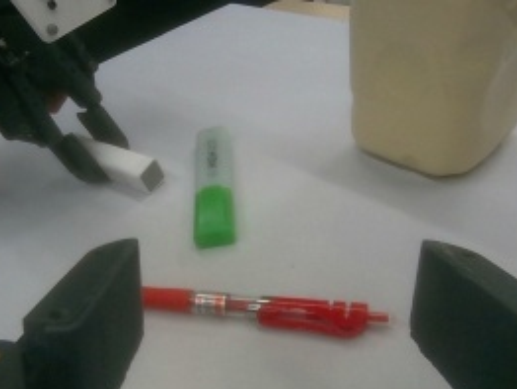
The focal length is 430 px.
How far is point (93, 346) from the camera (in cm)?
7.0
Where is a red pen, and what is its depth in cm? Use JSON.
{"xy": [332, 318], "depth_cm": 19.2}
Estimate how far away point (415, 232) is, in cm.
23.3
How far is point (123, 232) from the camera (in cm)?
27.7
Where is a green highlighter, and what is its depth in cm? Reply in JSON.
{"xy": [214, 232], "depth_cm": 24.4}
